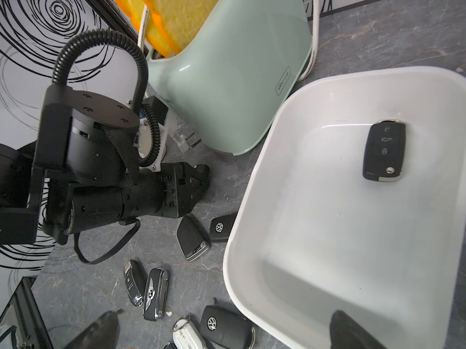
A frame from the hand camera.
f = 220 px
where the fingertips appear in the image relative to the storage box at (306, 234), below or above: below
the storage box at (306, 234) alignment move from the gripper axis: right: 9.2 centimetres; down: 6.2 centimetres
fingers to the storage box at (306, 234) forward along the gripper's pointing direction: 13.9 centimetres
